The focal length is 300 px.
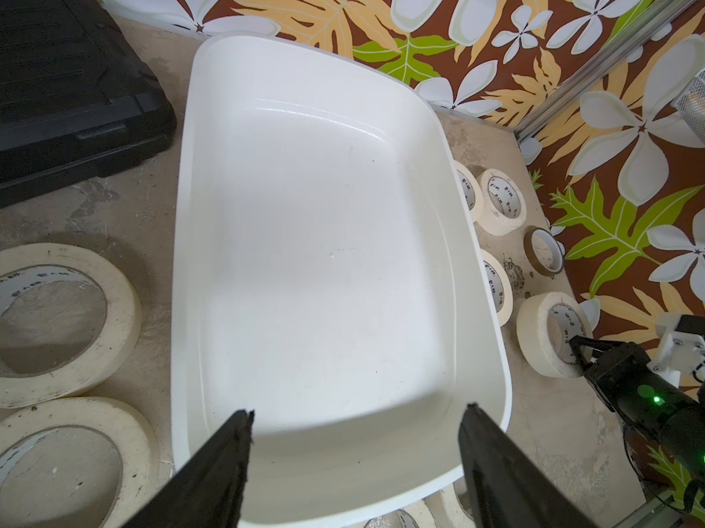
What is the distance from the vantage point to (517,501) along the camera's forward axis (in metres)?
0.066

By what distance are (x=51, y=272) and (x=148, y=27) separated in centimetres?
33.5

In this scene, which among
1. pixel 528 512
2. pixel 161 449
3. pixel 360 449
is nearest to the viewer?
pixel 528 512

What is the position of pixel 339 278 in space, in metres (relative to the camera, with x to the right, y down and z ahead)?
(-0.016, 0.017, 0.381)

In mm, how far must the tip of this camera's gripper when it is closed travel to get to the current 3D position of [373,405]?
267

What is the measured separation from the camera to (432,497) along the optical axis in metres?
0.305

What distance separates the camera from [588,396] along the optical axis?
19.72 inches

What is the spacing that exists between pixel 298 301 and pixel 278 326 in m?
0.035

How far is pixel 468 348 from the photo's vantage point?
0.366 metres

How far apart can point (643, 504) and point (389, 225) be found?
0.594 metres

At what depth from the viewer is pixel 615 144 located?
1.901 ft

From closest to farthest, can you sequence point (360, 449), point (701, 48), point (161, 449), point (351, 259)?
point (161, 449)
point (360, 449)
point (351, 259)
point (701, 48)

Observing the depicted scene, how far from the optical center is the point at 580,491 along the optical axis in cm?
42.8

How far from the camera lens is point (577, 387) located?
0.496 metres

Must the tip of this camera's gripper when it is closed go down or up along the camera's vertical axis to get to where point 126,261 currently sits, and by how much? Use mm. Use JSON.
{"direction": "up", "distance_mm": 51}

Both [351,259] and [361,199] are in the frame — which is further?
[361,199]

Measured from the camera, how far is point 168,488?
0.066 metres

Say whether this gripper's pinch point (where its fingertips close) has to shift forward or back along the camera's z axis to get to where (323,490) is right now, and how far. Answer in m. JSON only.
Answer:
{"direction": "forward", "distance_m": 0.153}

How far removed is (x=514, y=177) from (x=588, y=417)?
44.6 cm

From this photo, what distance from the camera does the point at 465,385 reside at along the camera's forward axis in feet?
1.170

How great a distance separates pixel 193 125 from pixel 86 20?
0.462 ft

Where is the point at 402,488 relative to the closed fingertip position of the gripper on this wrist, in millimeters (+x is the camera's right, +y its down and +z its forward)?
(38, 125, 151)

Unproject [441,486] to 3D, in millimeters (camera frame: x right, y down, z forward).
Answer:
(77, 179, 255)

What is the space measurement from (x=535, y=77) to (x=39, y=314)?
0.854 m

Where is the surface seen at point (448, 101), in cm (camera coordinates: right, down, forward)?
(21.3, -33.5, 64.1)

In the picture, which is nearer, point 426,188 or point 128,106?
point 128,106

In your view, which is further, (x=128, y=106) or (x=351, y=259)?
(x=351, y=259)
